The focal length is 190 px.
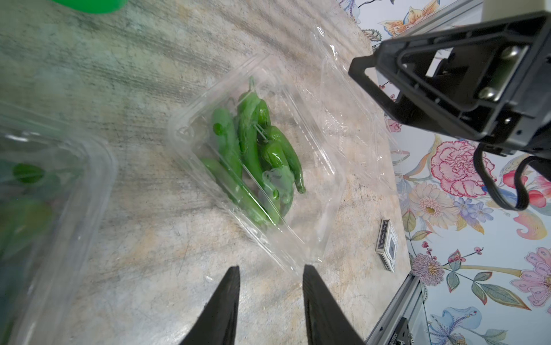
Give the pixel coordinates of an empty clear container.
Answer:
(342, 90)

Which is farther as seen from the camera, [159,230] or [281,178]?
[281,178]

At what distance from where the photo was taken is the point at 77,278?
0.12 meters

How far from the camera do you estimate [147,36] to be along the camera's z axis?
17.1 centimetres

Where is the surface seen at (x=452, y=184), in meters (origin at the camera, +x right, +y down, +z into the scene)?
(0.539, 0.047, 0.579)

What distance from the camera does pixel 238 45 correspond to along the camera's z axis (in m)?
0.24

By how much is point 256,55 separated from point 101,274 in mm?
265

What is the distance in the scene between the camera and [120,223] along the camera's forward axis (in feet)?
0.46

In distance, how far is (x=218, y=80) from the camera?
0.21m

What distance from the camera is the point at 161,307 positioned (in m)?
0.15

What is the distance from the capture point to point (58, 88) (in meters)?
0.13

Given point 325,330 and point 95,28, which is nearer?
point 325,330

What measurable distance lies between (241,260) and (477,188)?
697 millimetres

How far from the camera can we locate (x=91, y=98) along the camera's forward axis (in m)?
0.14

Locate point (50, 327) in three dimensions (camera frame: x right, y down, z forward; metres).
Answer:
(-0.128, 0.086, 0.111)

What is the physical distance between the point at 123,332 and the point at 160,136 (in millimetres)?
135

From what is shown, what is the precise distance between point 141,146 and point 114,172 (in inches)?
1.04

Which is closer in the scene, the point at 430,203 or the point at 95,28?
the point at 95,28
